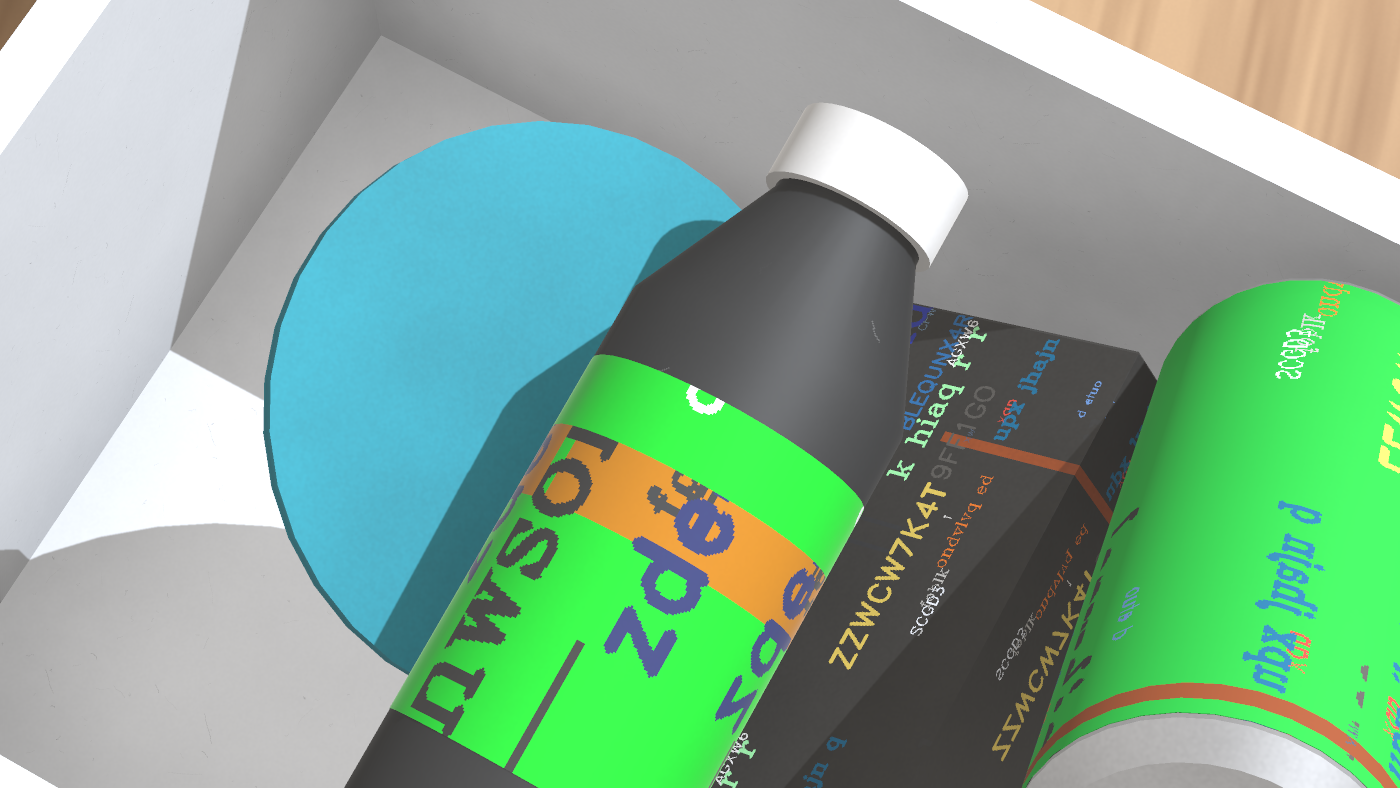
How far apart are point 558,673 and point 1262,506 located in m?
0.10

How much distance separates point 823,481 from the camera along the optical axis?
0.41m

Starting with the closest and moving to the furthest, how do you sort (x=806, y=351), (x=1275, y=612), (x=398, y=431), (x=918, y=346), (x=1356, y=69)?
(x=1275, y=612) < (x=806, y=351) < (x=398, y=431) < (x=918, y=346) < (x=1356, y=69)

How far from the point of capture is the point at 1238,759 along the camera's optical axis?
33.6cm

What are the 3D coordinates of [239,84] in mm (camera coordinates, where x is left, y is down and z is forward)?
(88, -59, 519)

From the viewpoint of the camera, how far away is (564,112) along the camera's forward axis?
565mm

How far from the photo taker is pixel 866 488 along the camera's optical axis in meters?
0.42

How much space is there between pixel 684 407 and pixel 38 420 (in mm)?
159

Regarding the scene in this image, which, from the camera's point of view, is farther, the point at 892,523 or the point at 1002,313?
the point at 1002,313

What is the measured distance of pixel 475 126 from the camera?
57.2cm

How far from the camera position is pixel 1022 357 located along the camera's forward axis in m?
0.47

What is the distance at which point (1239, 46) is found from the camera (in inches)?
23.00

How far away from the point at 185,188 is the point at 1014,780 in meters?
0.20

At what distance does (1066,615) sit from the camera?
17.92 inches

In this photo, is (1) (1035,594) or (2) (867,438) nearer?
(2) (867,438)

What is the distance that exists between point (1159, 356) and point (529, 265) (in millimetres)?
137

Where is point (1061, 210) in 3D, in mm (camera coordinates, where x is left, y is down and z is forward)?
(-65, -33, 488)

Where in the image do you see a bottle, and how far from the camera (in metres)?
[688, 489], 0.402 metres
